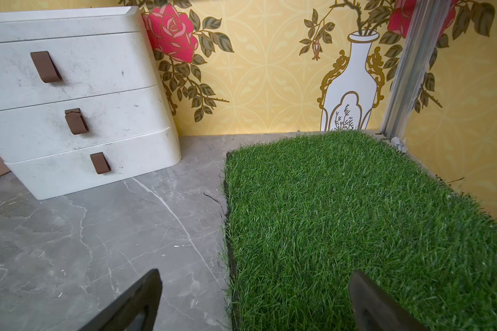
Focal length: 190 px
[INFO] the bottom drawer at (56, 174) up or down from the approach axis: Down.
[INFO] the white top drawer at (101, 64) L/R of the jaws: Left.
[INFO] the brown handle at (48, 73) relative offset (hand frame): Left 30 cm, up 8 cm, forward 25 cm.
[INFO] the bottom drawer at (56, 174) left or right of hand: Left.
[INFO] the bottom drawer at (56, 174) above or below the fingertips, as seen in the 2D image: Above.
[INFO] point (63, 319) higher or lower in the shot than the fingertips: Lower.
